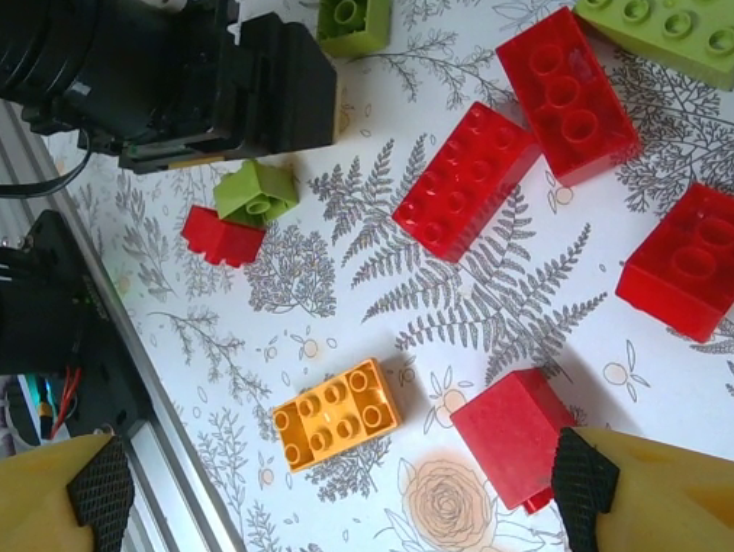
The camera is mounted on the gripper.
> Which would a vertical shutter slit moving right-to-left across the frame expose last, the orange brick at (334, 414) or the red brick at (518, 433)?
the orange brick
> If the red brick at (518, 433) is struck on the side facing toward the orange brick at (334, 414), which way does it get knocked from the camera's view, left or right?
right
